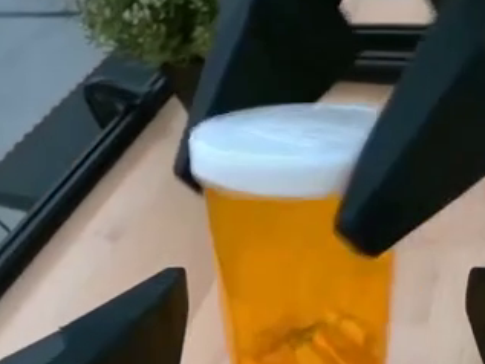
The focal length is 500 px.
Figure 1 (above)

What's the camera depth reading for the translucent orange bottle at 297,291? 9.1 cm
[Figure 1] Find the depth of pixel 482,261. 29.2 cm
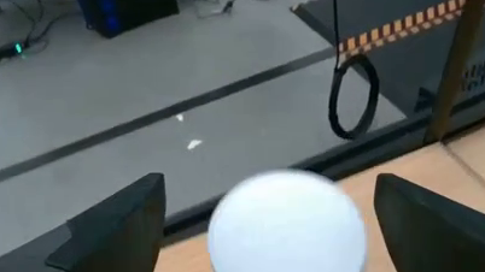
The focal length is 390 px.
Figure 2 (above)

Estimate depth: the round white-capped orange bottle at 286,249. 10.7 cm
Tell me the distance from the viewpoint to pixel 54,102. 175.0 cm
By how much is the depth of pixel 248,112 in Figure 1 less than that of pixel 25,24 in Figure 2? 220.4 cm
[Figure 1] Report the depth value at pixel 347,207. 7.8 cm
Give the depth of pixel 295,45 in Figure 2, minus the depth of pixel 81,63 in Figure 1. -83.1 cm
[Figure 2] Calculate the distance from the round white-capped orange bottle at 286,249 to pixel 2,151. 176.4 cm
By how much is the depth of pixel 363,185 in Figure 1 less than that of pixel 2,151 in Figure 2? 148.7 cm
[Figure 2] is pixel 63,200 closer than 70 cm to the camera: No
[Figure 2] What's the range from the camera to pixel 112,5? 197.4 cm
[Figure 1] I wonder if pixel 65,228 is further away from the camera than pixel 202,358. Yes
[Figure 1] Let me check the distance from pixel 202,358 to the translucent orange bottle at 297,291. 22.6 cm
